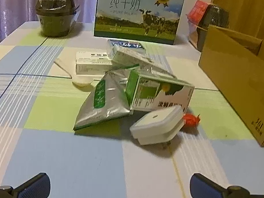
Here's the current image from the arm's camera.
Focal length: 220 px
[request] How long does the white plug adapter at (158,126) measure from end to end? Round it.
[reply] About 8 cm
[request] how far is the white plastic spoon at (79,80) from the pure milk gift case at (139,15) in real life
Round it.
[reply] About 35 cm
[request] The blue-topped box at (125,43) and the dark wrapped pot at (57,12): which is further from the camera?
[reply] The dark wrapped pot
